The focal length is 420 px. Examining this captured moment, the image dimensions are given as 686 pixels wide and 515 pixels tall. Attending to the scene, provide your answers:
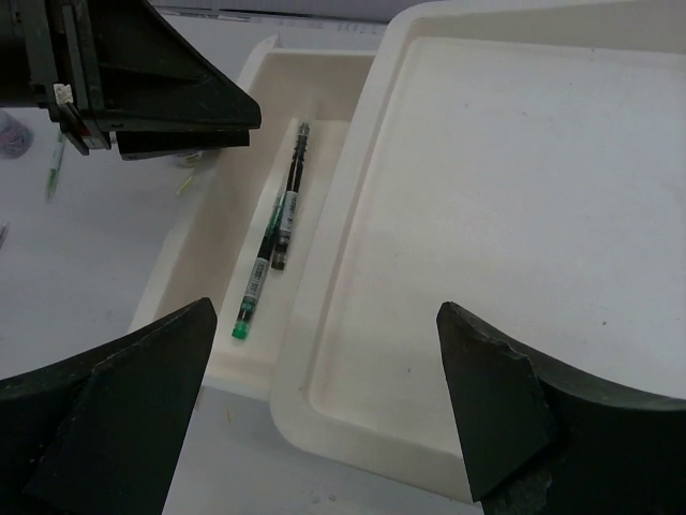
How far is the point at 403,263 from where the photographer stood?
0.208m

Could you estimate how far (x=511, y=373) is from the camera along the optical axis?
0.288ft

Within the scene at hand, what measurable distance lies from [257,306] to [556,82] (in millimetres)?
235

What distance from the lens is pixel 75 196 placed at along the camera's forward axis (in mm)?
575

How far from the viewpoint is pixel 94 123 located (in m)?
0.187

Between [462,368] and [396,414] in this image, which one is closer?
[462,368]

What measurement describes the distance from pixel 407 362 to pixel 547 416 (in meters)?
0.117

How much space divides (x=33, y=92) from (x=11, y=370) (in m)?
0.446

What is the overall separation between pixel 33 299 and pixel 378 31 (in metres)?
0.596

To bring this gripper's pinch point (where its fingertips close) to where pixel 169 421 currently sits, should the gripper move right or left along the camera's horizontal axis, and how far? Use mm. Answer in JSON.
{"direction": "left", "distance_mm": 41}

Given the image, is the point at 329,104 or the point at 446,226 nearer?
the point at 446,226

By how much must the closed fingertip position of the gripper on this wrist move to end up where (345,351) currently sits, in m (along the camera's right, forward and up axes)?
(0.007, 0.046, -0.024)

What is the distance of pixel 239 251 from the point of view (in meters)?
0.322

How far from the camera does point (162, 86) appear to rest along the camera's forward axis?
204mm

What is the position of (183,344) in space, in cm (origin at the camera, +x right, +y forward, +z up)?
(-4.7, 12.3, -2.4)

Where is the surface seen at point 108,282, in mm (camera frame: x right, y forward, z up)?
(-289, 513, -23)

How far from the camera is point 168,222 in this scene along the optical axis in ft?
1.755

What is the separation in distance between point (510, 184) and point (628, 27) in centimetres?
11.4

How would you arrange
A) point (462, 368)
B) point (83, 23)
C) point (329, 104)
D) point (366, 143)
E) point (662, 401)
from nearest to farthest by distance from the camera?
point (662, 401) → point (462, 368) → point (83, 23) → point (366, 143) → point (329, 104)

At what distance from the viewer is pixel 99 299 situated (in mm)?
505

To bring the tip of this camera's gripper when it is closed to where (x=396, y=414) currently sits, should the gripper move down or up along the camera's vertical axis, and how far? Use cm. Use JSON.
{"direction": "down", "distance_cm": 4.8}

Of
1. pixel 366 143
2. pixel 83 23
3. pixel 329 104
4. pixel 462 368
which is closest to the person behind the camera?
pixel 462 368

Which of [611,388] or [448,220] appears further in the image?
[448,220]

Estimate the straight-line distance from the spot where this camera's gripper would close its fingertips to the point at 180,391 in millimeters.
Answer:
54

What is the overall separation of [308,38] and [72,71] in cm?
53.1

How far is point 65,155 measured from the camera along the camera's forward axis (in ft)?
2.002

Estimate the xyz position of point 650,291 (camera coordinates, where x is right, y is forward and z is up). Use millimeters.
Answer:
(136, 184, -12)
